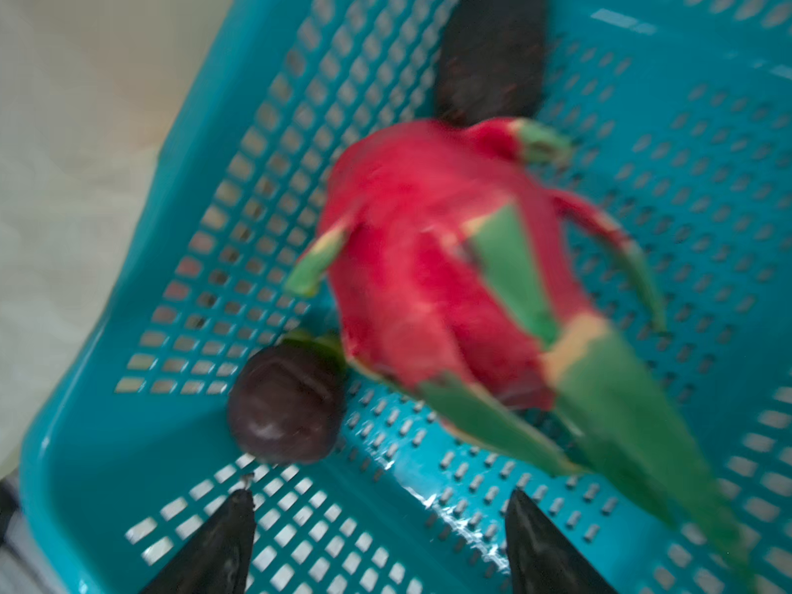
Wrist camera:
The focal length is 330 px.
In the wrist view, the vertical jog that puts the tool tip in line with the teal perforated basket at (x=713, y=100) is 10.1 cm up.
The fingertips would come level with the dark oval fruit at (x=287, y=394) after a forward move of 6.0 cm.
Measured sideways from the fingers, the position of the dragon fruit at (x=472, y=320) is 2.4 cm to the right.
In this image, the depth of the teal perforated basket is roughly 15.5 cm.
The side-to-side move that centers the gripper on the teal perforated basket is 15.1 cm to the right.
Taken left-right from the claw, the dark oval fruit at (x=287, y=394) is located 4.7 cm to the left.
The forward distance from the fingertips along the approach axis to the dragon fruit at (x=472, y=320) is 2.1 cm.
